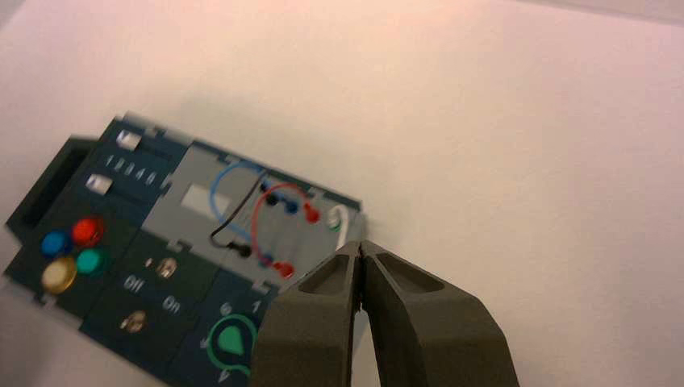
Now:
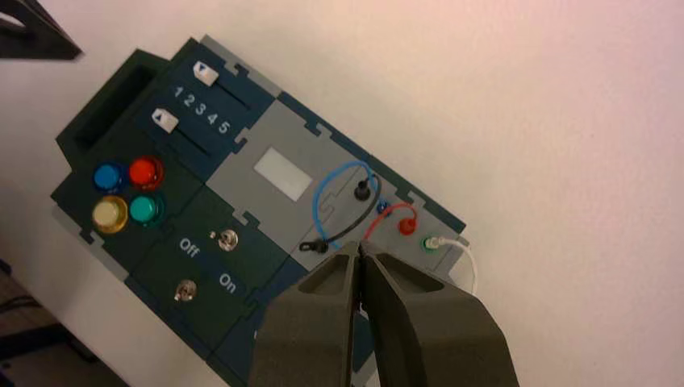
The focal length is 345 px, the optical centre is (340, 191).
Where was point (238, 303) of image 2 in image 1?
[182, 320]
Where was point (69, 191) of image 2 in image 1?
[20, 264]
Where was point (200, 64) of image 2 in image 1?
[123, 132]
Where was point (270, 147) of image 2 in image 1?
[191, 183]
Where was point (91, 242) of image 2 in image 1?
[45, 303]
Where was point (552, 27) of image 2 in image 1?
[410, 47]
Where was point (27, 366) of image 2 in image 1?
out of view
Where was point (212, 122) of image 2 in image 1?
[140, 176]
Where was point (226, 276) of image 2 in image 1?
[169, 300]
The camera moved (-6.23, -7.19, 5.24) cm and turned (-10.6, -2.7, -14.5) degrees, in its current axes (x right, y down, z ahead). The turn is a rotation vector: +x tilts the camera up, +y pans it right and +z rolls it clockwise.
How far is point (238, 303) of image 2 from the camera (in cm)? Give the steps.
Same point in image 1: (182, 320)
Lens distortion: small
Corrected for the turn = (182, 320) rotated by (10.6, 2.7, 14.5) degrees = (189, 212)
Shift in y = 212 - 303 = -91 px
Pixels from centre = 212 - 191 = 21 px
Depth = (focal length * move down - pixels from centre * move ahead) / shift = (345 * (-7.19) - 21 * 5.24) / (-91) = (-2480.55 - 110.04) / (-91) = -2590.59 / (-91) = 28.5 cm
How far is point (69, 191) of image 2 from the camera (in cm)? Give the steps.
Same point in image 1: (20, 264)
Lens distortion: small
Corrected for the turn = (20, 264) rotated by (10.6, 2.7, 14.5) degrees = (49, 122)
Shift in y = 122 - 191 = -69 px
Pixels from centre = 122 - 191 = -69 px
Depth = (focal length * move down - pixels from centre * move ahead) / shift = (345 * (-7.19) - (-69) * 5.24) / (-69) = (-2480.55 - (-361.56)) / (-69) = -2118.99 / (-69) = 30.7 cm
